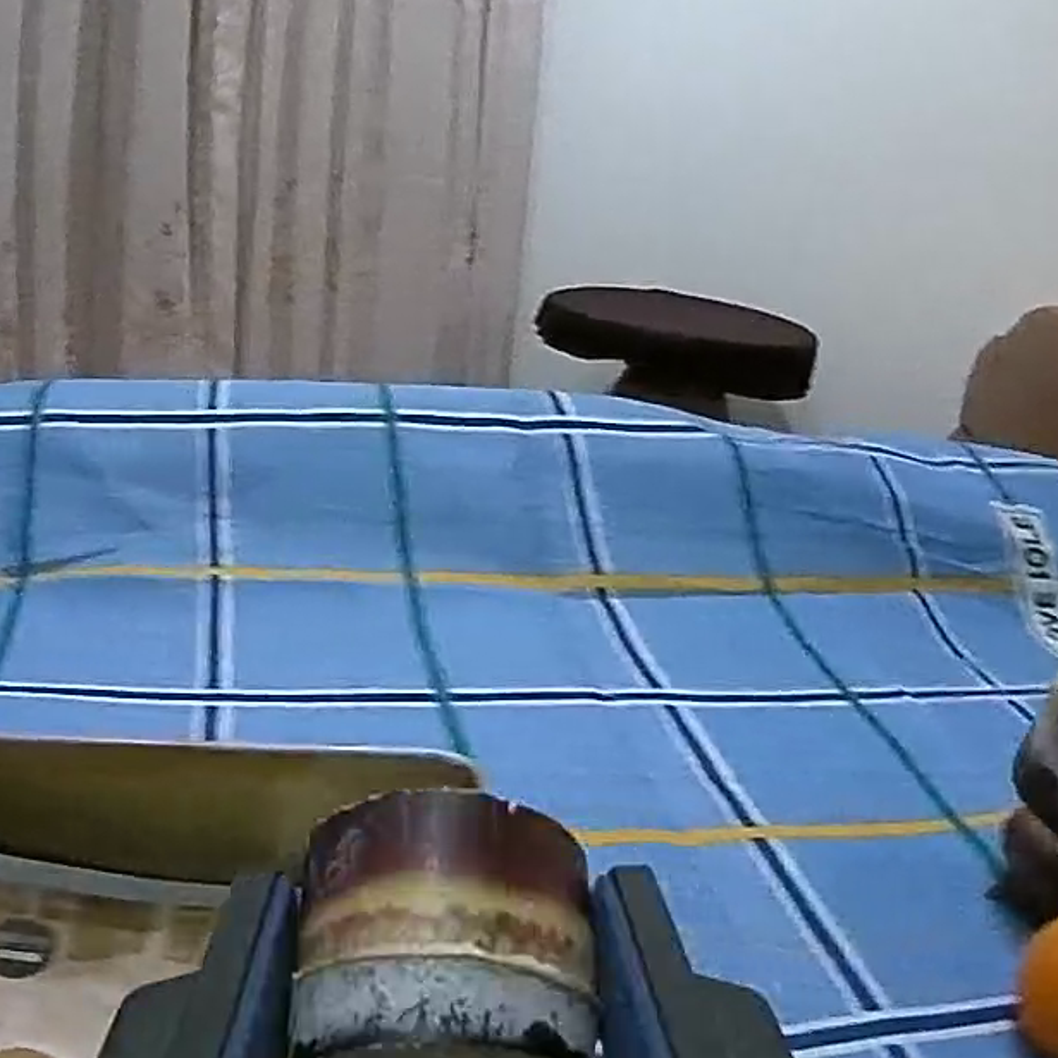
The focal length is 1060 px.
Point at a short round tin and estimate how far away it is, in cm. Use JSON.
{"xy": [446, 933], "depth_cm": 10.3}
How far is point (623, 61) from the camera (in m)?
2.369
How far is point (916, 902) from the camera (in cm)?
27.4
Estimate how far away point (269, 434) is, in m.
0.445
